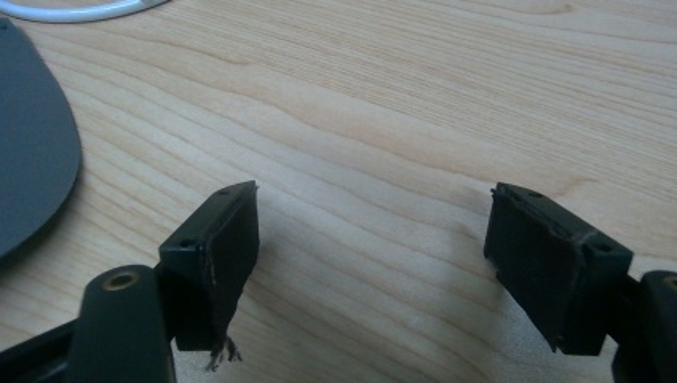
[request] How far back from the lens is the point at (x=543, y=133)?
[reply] Approx. 12.9 centimeters.
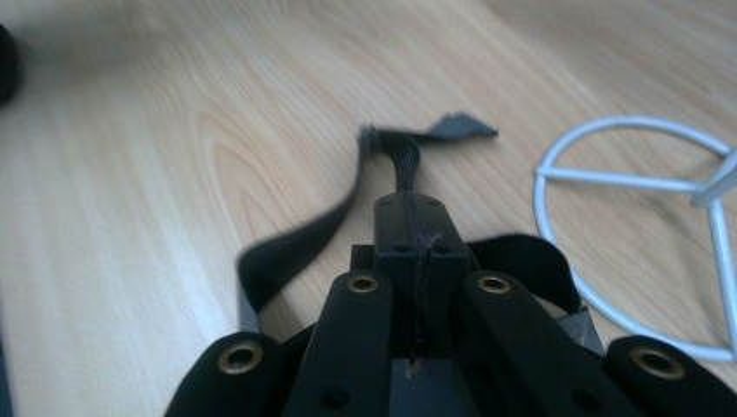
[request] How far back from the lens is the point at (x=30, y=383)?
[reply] Approx. 16.8 centimeters.
